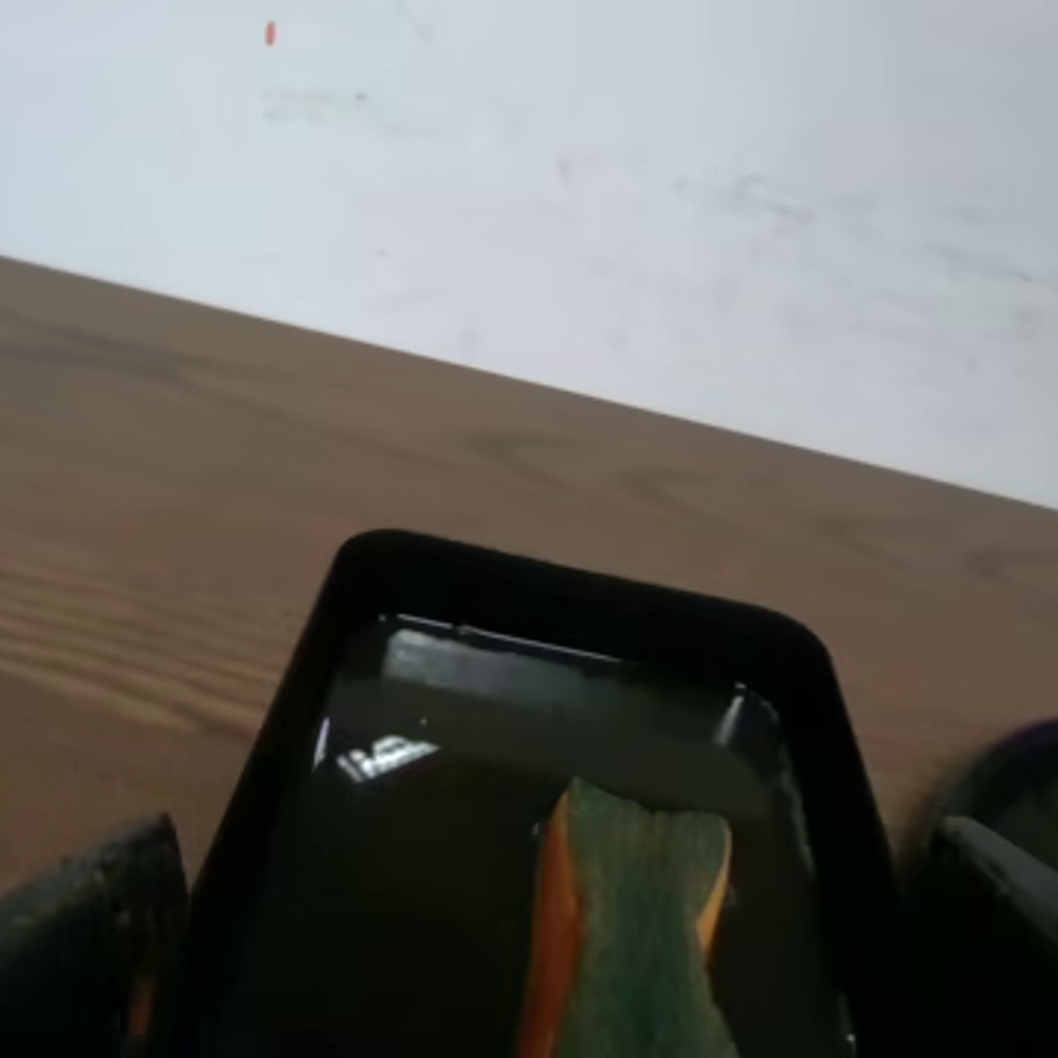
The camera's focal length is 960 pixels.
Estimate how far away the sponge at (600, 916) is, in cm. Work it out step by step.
Actual size ≈ 5.1 cm
Opposite edges: (530, 916), (718, 916)
Size in the image = 718 - 530 = 188 px
Depth = focal length · actual size / size in the image = 960 · 5.1 / 188 = 26.0 cm
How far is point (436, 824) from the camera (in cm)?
29.8
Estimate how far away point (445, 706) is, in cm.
34.3
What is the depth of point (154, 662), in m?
0.33
